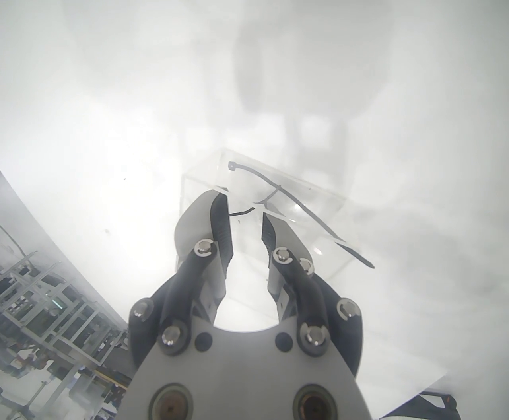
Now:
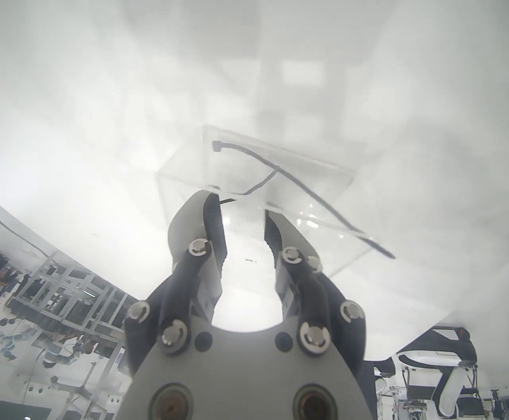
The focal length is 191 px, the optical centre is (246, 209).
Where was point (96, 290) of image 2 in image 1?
[66, 301]
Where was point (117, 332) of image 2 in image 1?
[77, 353]
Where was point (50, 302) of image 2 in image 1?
[13, 305]
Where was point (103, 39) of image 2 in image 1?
[210, 42]
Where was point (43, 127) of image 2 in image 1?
[105, 111]
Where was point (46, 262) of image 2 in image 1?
[22, 261]
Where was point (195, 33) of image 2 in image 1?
[299, 54]
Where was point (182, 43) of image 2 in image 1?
[283, 61]
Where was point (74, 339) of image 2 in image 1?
[30, 350]
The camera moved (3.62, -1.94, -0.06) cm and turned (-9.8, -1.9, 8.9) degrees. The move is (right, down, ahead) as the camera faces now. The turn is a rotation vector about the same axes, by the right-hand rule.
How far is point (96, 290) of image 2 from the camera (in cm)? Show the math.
In image 1: (66, 301)
Lens distortion: too large to triangulate
Depth by eye ≈ 310.6 cm
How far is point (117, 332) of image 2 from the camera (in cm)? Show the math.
In image 1: (77, 353)
Lens distortion: too large to triangulate
Depth by eye ≈ 296.2 cm
